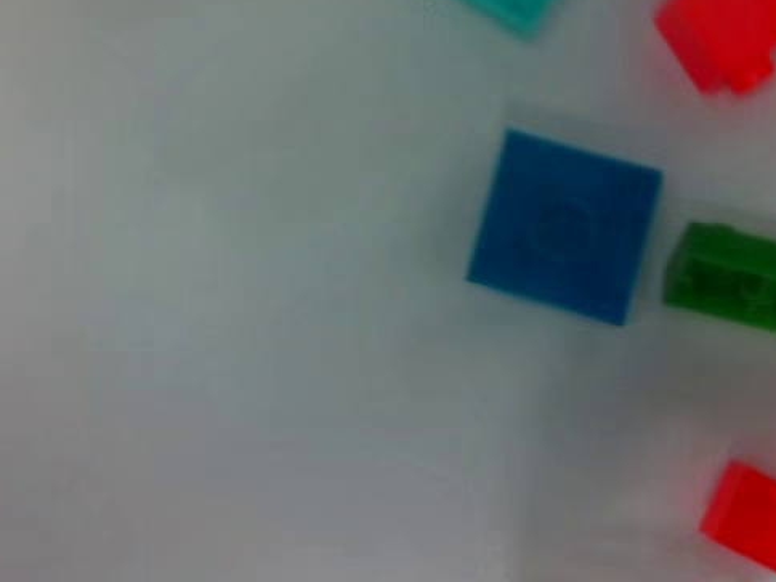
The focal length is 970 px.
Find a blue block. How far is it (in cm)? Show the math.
Position in the image: (568, 217)
Edge pixels: (487, 206), (642, 249)
Size in the image = sqrt((642 - 487)^2 + (249 - 206)^2) = 161 px
Real size: about 3.1 cm
Depth = focal length * real size / size in the image = 970 * 3.1 / 161 = 18.7 cm
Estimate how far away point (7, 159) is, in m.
0.207
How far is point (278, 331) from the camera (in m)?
0.201
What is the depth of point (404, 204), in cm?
20.3
